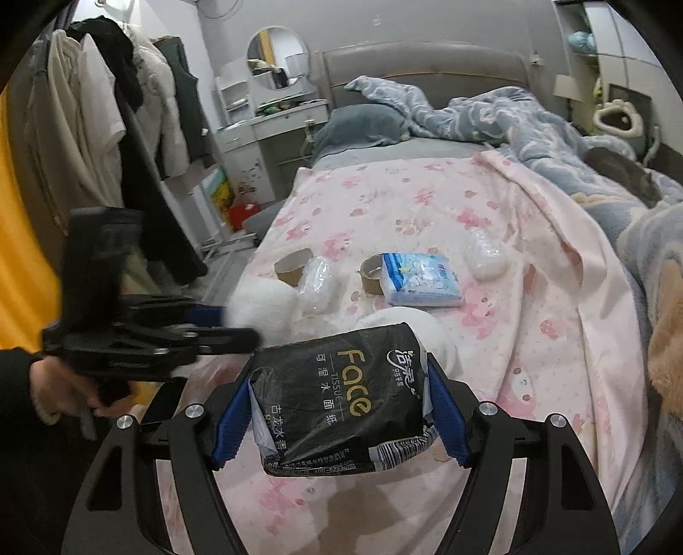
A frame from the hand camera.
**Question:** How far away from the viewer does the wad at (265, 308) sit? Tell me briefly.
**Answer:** Estimated at 7.1 in.

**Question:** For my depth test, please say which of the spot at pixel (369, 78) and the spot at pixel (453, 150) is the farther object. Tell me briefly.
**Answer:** The spot at pixel (369, 78) is farther.

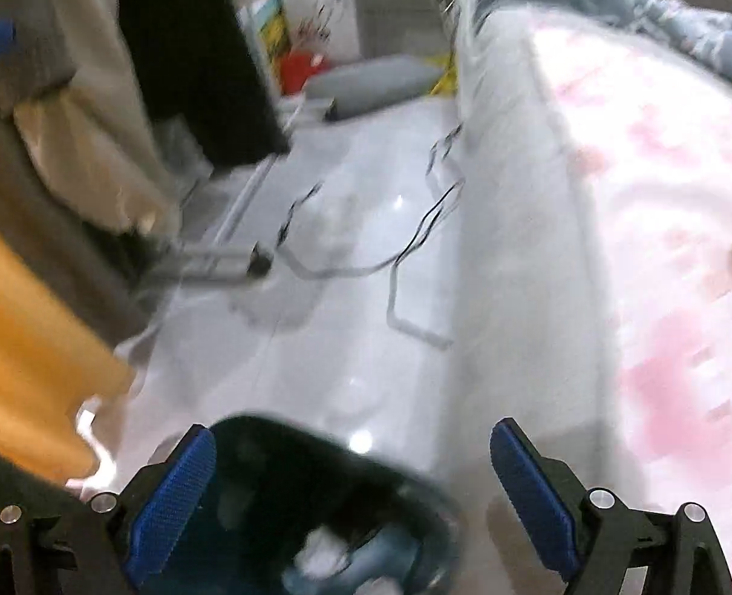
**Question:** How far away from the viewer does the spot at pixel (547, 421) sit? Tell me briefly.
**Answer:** Estimated at 5.3 in.

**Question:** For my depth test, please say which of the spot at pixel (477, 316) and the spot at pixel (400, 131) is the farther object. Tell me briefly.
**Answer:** The spot at pixel (400, 131) is farther.

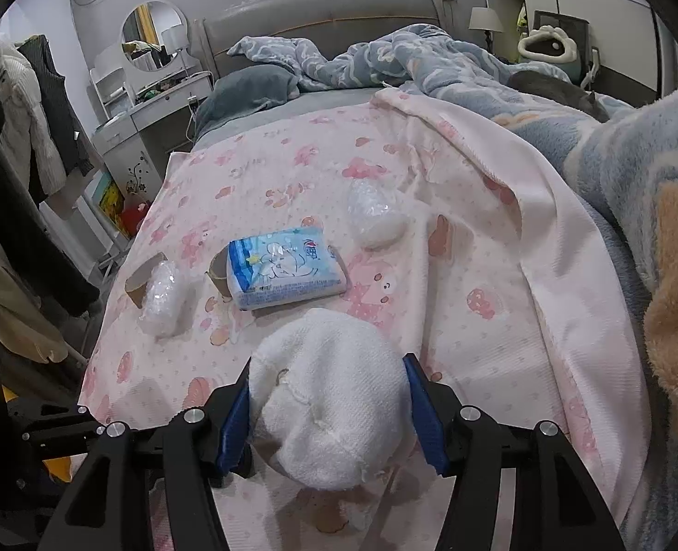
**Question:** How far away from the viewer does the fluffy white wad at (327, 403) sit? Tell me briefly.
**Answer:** Estimated at 3.4 in.

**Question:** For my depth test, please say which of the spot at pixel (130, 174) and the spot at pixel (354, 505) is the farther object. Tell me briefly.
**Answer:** The spot at pixel (130, 174) is farther.

